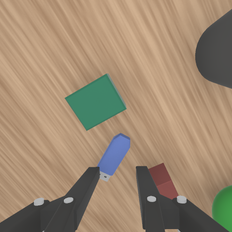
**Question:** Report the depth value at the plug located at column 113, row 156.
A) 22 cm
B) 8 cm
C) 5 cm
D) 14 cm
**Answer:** D) 14 cm

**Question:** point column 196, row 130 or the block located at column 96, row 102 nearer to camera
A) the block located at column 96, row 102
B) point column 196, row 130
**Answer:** A) the block located at column 96, row 102

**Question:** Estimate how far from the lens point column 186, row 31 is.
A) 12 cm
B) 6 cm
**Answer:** A) 12 cm

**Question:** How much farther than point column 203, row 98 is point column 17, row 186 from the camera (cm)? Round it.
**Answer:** 3 cm

